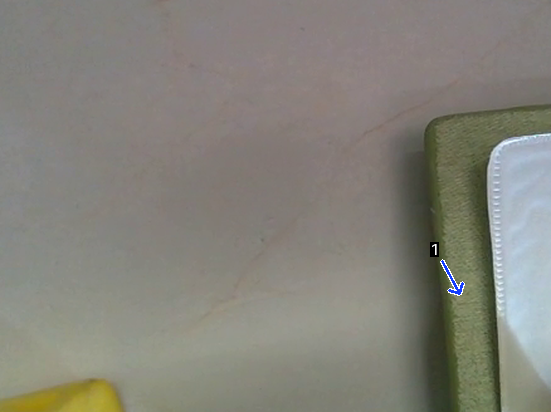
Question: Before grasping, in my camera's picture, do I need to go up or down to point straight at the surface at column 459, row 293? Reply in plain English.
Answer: Up.

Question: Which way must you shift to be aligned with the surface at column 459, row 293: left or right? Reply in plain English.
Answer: Right, judging by the image.

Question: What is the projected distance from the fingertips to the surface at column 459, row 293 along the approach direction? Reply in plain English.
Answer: Still 0.013 m.

